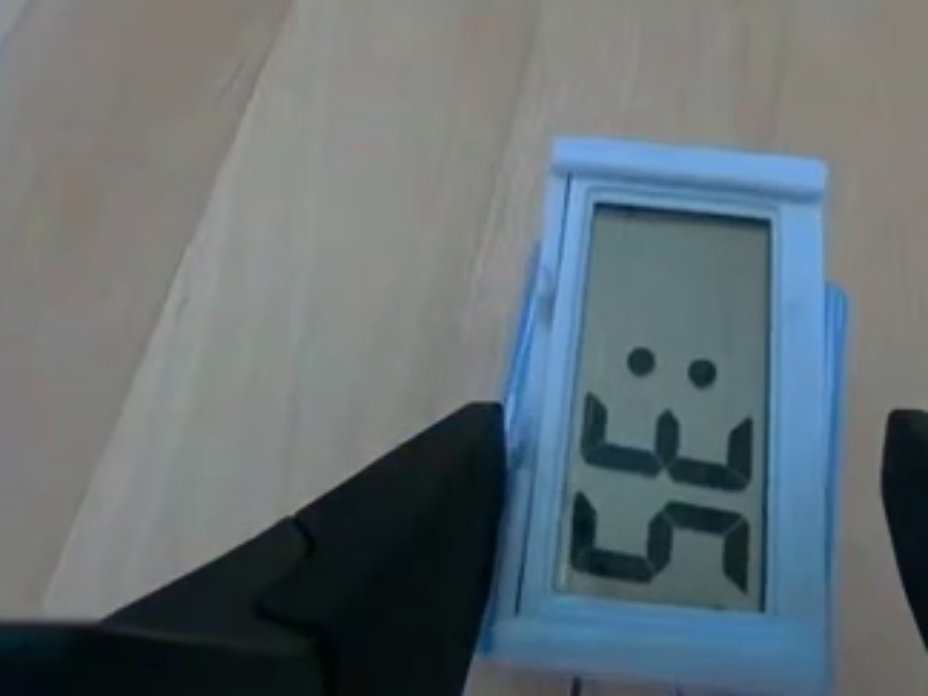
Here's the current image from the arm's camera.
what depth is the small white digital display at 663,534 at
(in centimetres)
~9.8 cm.

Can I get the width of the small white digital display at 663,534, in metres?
~0.022 m.

